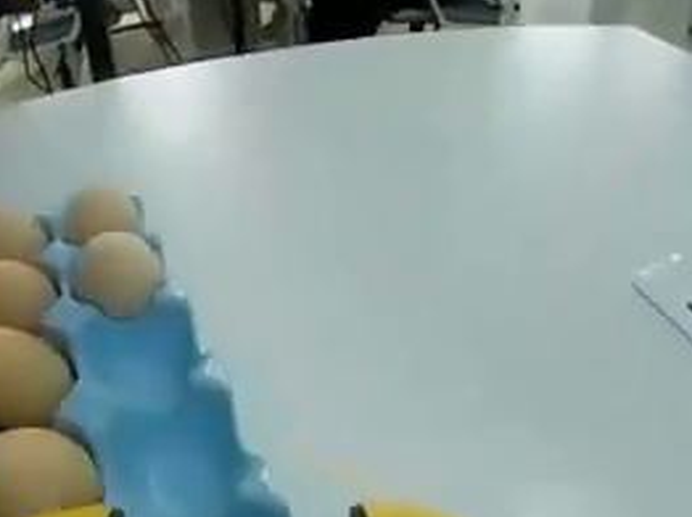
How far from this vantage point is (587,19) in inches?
102.99

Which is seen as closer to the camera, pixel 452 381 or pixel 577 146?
pixel 452 381

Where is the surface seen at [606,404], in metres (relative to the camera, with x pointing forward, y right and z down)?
(0.225, 0.119, 0.064)

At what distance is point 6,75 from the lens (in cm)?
268.3

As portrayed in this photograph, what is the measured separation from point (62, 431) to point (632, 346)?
25.6cm

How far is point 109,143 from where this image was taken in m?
0.401

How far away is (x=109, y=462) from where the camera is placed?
155 mm

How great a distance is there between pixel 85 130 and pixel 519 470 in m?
0.411

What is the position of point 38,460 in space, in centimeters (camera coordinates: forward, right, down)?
(13.2, -8.4, 5.8)

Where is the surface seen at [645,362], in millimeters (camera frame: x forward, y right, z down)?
(244, 151, 51)

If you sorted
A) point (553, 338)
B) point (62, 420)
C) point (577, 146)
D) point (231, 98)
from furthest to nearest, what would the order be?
point (231, 98) > point (577, 146) > point (553, 338) > point (62, 420)

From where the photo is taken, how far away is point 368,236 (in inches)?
12.40

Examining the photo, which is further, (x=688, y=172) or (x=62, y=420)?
(x=688, y=172)

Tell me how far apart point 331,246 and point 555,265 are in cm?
12.9

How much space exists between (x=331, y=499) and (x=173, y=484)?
0.059 metres

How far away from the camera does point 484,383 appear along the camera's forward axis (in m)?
0.235

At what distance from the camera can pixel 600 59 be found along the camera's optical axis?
0.627 meters

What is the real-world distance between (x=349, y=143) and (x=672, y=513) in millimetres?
319

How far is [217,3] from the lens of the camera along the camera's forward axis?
2273mm

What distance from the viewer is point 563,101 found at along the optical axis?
1.640ft

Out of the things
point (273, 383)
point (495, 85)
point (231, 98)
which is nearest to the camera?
point (273, 383)

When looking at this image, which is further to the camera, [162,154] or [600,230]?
[162,154]

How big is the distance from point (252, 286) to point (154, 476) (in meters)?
0.131
